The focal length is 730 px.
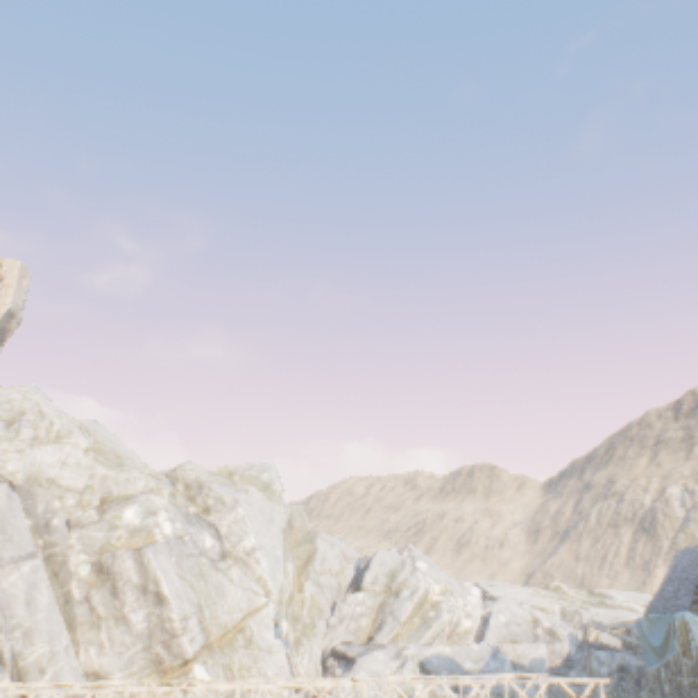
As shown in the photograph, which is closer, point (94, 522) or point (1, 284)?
point (1, 284)

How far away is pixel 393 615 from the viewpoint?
39.2 meters

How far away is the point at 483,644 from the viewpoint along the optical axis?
3761 cm

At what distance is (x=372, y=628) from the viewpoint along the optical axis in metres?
39.0

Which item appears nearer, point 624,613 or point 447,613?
point 447,613

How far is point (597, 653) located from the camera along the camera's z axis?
39118mm

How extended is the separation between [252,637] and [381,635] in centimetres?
654

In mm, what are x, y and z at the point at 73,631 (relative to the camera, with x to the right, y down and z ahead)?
(-11323, 11417, 31990)

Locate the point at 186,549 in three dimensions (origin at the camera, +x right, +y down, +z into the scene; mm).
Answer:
(-7760, 9433, 36747)

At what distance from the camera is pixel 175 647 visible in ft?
109

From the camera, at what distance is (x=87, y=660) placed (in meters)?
31.6

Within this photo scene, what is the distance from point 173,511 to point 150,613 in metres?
5.47

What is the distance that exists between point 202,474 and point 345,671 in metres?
13.4

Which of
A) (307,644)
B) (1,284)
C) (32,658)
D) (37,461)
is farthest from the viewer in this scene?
(307,644)

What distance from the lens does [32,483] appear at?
34.1 metres

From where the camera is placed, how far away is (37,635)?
29347 millimetres

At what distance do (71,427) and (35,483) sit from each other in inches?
175

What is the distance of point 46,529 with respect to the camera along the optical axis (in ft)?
110

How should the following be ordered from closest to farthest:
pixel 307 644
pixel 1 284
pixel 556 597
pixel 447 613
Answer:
pixel 1 284 < pixel 307 644 < pixel 447 613 < pixel 556 597

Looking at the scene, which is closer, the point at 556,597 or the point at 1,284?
the point at 1,284

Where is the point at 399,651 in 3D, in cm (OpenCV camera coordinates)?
(255, 1428, 3674)

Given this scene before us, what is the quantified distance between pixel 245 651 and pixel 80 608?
7.71 metres

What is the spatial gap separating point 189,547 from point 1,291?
16.5 m
